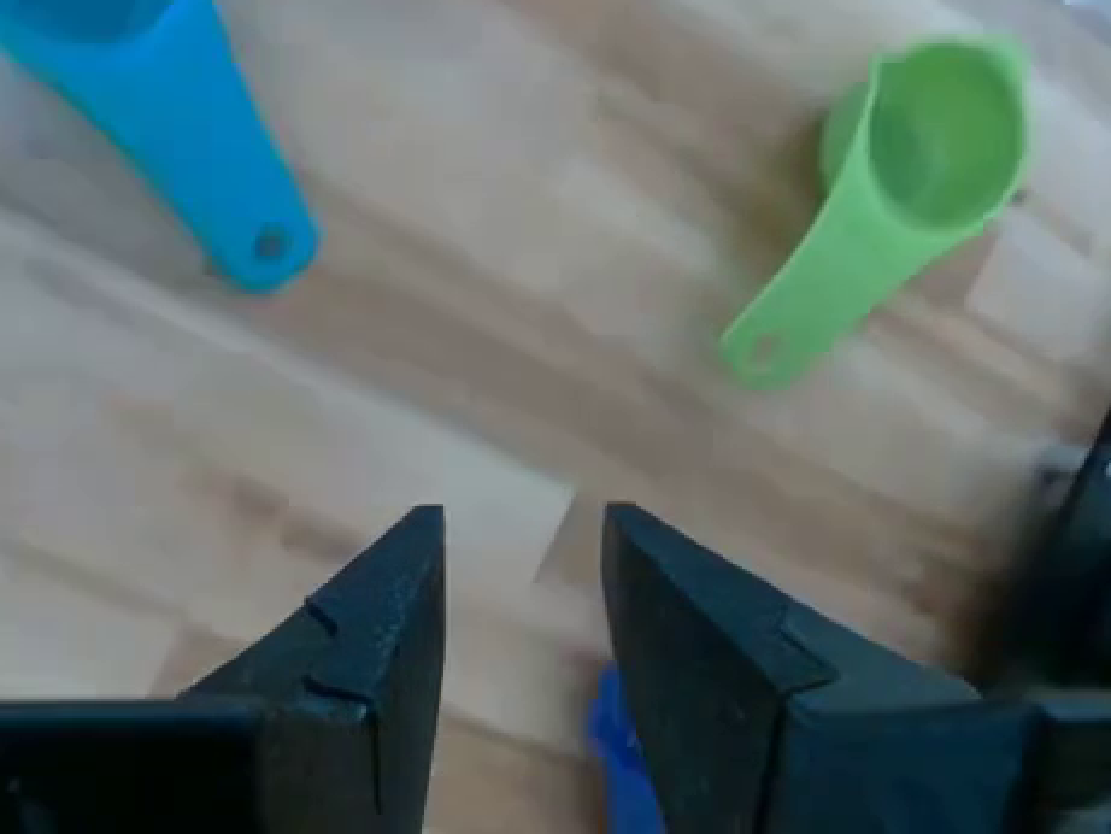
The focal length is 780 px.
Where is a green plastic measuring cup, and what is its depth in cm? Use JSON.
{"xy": [921, 145], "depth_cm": 28.4}
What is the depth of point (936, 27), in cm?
28.9
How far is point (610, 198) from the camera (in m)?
0.268
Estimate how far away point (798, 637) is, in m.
0.067
